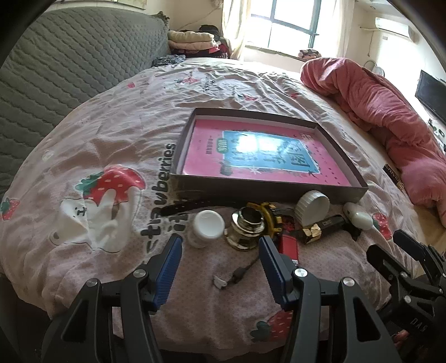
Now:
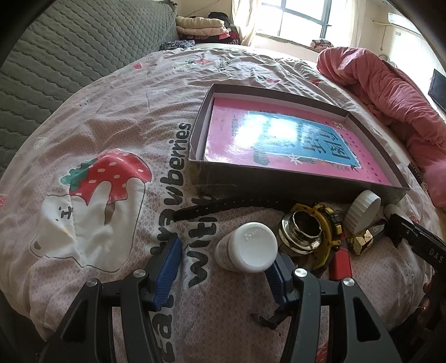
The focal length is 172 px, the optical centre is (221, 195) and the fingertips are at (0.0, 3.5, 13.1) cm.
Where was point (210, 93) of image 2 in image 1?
[191, 116]
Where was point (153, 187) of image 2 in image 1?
[146, 193]
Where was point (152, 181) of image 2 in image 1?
[146, 188]
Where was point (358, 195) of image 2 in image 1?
[303, 194]
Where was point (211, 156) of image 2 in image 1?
[187, 170]
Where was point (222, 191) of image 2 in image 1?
[195, 195]
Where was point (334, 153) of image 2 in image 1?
[293, 163]
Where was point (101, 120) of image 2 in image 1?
[103, 139]
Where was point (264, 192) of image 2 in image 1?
[226, 195]
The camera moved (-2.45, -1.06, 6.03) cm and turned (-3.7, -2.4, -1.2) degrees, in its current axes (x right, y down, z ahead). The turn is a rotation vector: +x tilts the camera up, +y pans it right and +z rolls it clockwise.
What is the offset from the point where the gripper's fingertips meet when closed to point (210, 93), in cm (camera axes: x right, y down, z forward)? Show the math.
In image 1: (191, 116)
Lens distortion: too large to triangulate
Estimated depth ≈ 23.7 cm
Right of the camera ≈ -1.8 cm
Down from the camera ≈ -16.2 cm
Offset = (right, down, depth) - fingertips = (-1.8, -16.2, 23.7) - (0.0, 3.5, 13.1) = (-1.8, -19.7, 10.6) cm
Would the fingertips close on that exact spot? no
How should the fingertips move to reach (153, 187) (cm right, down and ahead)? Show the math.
In image 1: (146, 193)
Lens distortion: small
With the camera's turn undone = (146, 193) rotated by (3.7, 2.4, 1.2) degrees = (154, 181)
Parallax in y = 181 - 187 = -6 px, too small to triangulate
Estimated depth ≈ 13.6 cm
Right of the camera ≈ -5.7 cm
Down from the camera ≈ -0.7 cm
Offset = (right, down, depth) - fingertips = (-5.7, -0.7, 13.6) - (0.0, 3.5, 13.1) = (-5.7, -4.2, 0.5) cm
Would the fingertips close on that exact spot? no
